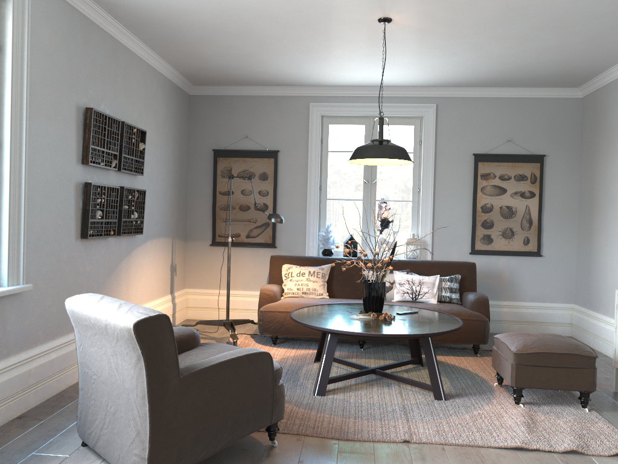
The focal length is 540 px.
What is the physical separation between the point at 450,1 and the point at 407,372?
2.79m

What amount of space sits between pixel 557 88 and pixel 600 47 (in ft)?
4.52

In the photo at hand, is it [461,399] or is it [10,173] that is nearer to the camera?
[10,173]

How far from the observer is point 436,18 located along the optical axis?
3.99 m

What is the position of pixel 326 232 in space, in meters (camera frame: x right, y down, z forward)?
(0.20, 0.05, 6.11)

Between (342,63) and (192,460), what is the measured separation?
3.93 m

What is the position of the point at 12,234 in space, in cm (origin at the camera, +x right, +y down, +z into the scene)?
(-173, 3, 312)

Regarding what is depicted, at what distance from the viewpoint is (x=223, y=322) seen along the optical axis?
5199 mm

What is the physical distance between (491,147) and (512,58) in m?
1.31

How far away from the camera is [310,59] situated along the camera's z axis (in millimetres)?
5100

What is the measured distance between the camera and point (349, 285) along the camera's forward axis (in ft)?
18.2

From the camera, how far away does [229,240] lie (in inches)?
205

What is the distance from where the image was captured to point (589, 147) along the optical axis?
572 centimetres

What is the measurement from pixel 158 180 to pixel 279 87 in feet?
5.93

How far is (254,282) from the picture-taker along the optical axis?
629 centimetres

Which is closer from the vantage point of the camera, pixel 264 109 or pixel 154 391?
pixel 154 391

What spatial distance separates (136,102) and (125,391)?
3.15m

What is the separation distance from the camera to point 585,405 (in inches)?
138

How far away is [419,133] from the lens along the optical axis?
6.14 m

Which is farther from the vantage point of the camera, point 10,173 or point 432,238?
point 432,238

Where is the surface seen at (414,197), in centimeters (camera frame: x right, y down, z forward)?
(122, -35, 616)

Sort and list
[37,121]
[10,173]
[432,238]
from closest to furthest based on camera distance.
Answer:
[10,173]
[37,121]
[432,238]

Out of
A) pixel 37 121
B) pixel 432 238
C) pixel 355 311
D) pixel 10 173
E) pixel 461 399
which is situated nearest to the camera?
pixel 10 173
